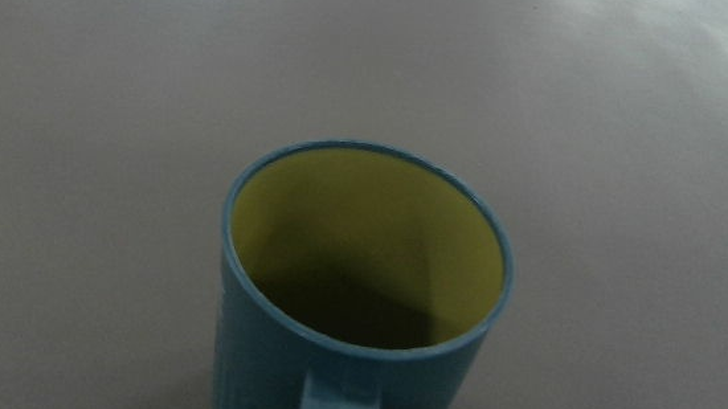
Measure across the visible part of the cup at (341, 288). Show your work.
Physical size ≈ 7.4 cm
Opposite edges: (223, 288), (510, 288)
Size in the image = 510 − 223 = 287 px
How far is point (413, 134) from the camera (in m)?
0.390
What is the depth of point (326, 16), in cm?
52.2
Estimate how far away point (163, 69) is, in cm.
41.0
